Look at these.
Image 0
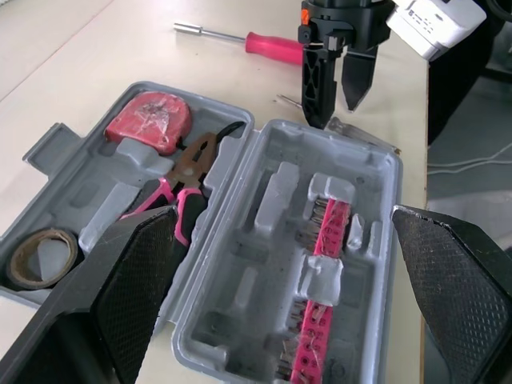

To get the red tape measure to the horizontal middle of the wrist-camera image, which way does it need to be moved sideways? Right.
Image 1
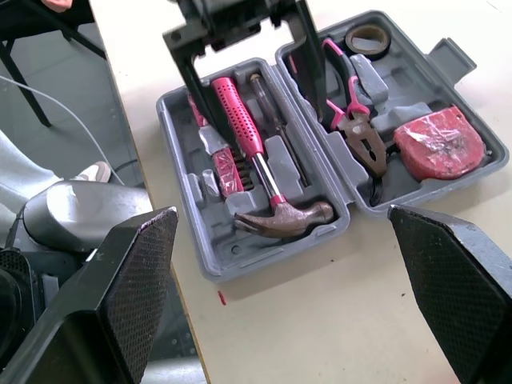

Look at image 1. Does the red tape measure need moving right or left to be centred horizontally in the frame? Left.
